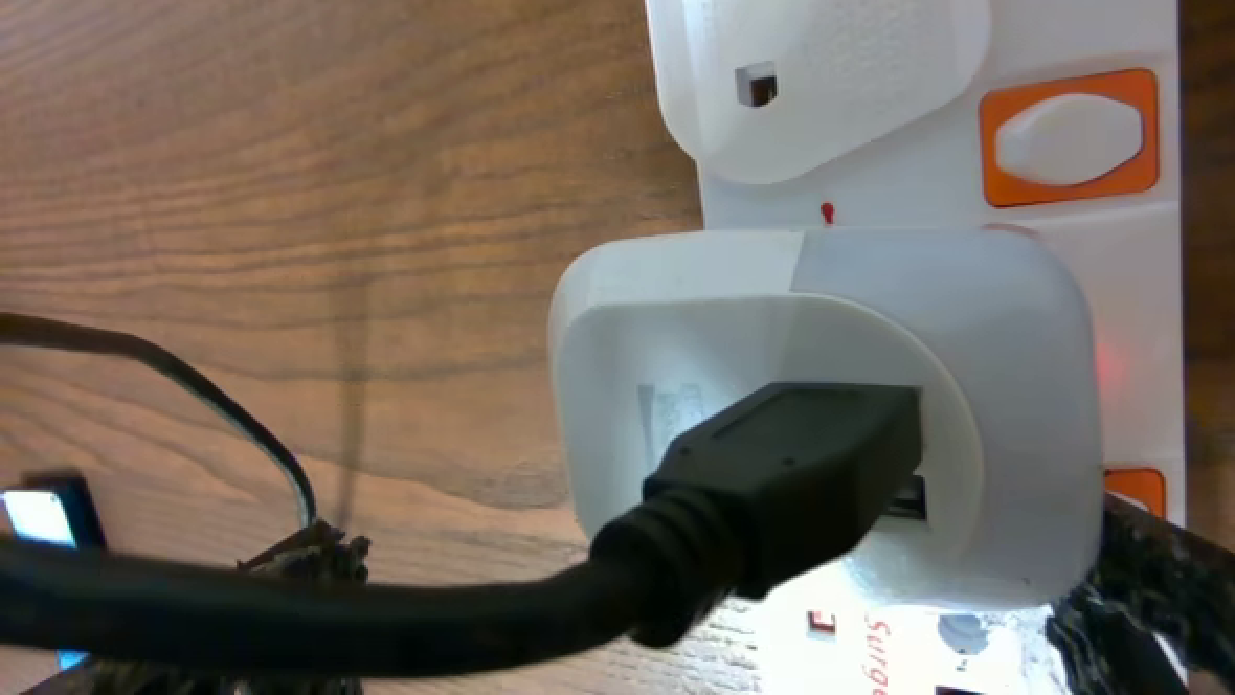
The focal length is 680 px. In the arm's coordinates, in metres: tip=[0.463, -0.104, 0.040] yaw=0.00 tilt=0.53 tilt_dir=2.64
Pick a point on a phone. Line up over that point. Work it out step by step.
Phone: at (49, 505)
Spot straight below the gripper: (780, 441)
Error right in the picture ≈ -0.341 m
Error up in the picture ≈ -0.091 m
Picture right, in the arm's axes = (cos(yaw), sin(yaw)) = (cos(0.00), sin(0.00)) = (1.000, 0.000)
Picture up, in the arm's axes = (-sin(yaw), cos(yaw)) = (0.000, 1.000)
Move = error right * picture right + error up * picture up = -0.341 * (1.000, 0.000) + (-0.091) * (0.000, 1.000) = (-0.341, -0.091) m
Target = tip + move = (0.463, -0.104) + (-0.341, -0.091) = (0.122, -0.195) m
Length of the move = sqrt((-0.341)^2 + (-0.091)^2) = 0.353 m
Lined up already (within 0.02 m)? 0.353 >= 0.02, so no
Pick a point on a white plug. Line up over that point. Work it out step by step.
White plug: at (821, 36)
Spot straight below the gripper: (780, 441)
Error right in the picture ≈ 0.014 m
Error up in the picture ≈ 0.072 m
Picture right, in the arm's axes = (cos(yaw), sin(yaw)) = (cos(0.00), sin(0.00)) = (1.000, 0.000)
Picture up, in the arm's axes = (-sin(yaw), cos(yaw)) = (0.000, 1.000)
Move = error right * picture right + error up * picture up = 0.014 * (1.000, 0.000) + 0.072 * (0.000, 1.000) = (0.014, 0.072) m
Target = tip + move = (0.463, -0.104) + (0.014, 0.072) = (0.477, -0.032) m
Length of the move = sqrt(0.014^2 + 0.072^2) = 0.073 m
Lined up already (within 0.02 m)? 0.073 >= 0.02, so no
